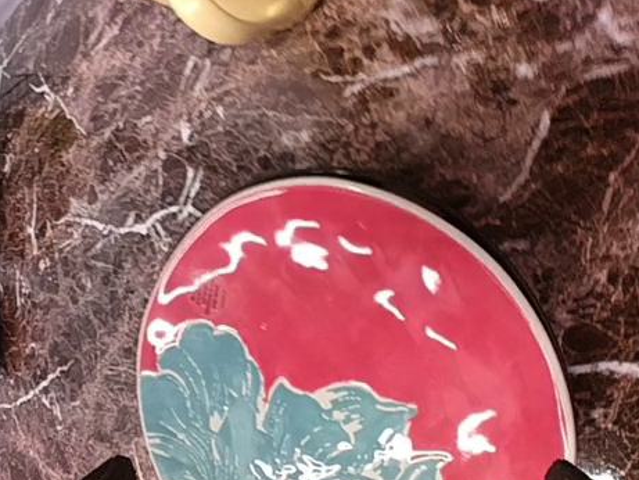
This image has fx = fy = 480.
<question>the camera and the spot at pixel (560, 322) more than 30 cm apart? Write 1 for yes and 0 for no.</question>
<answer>0</answer>
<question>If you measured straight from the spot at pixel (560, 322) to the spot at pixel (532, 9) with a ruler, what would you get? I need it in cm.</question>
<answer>13.0</answer>
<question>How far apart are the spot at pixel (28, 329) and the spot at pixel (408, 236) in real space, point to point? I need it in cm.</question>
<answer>41.4</answer>
